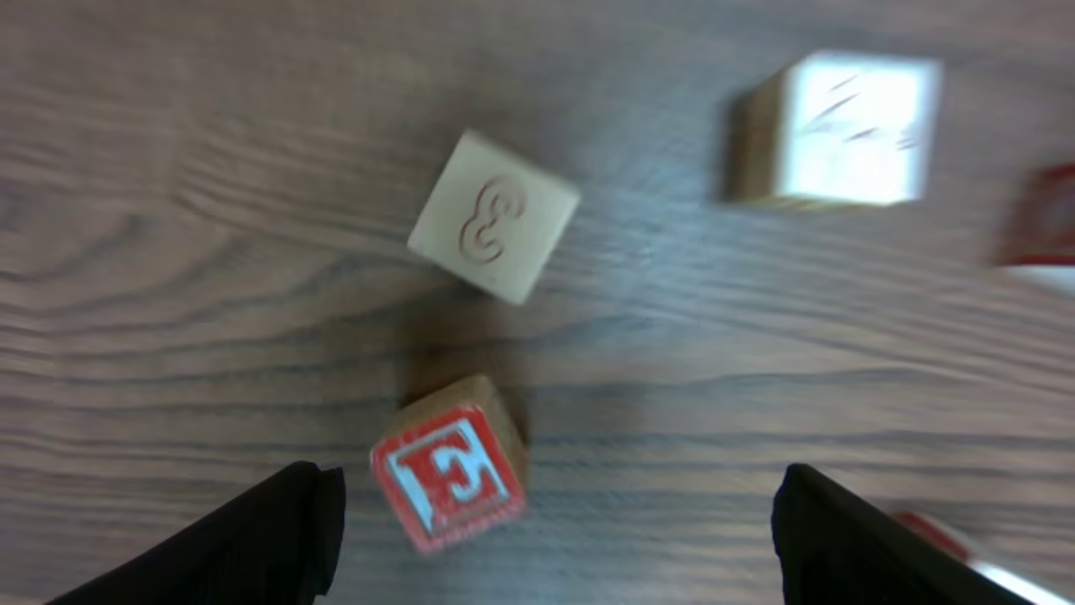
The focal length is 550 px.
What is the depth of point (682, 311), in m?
0.158
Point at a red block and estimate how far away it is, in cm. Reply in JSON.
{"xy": [449, 456], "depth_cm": 13.1}
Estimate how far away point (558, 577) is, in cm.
16.7
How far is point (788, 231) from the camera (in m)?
0.156
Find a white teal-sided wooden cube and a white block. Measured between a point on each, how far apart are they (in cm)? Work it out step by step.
White teal-sided wooden cube: pixel (498, 210), depth ≈ 12.5 cm
White block: pixel (842, 111), depth ≈ 12.3 cm
Offset in the image plane ≈ 8.1 cm
Depth offset = 12.5 − 12.3 = 0.2 cm
Straight-line distance = √(offset in the image plane² + depth offset²) = √(8.1² + 0.2²) = 8.1 cm
